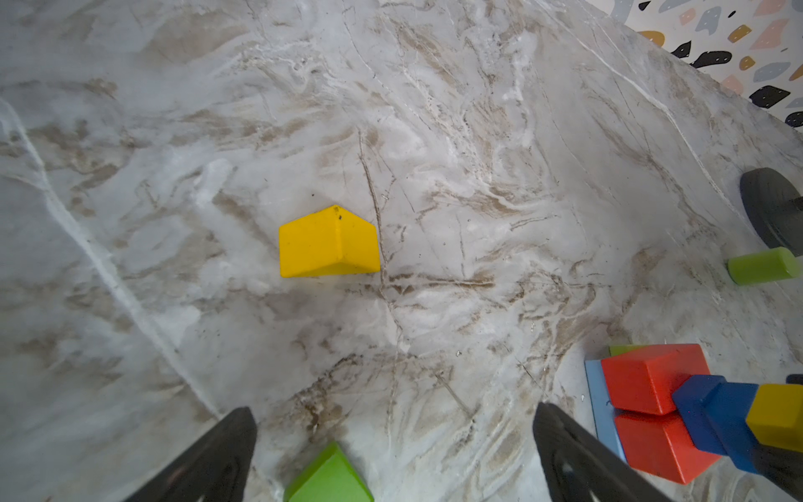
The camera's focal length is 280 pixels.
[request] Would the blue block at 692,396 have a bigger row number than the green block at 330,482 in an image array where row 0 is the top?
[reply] No.
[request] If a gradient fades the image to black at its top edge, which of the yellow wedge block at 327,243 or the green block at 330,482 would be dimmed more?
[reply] The yellow wedge block.
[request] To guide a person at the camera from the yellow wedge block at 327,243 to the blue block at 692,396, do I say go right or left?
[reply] Right.
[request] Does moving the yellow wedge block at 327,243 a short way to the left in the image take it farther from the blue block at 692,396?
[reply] Yes.
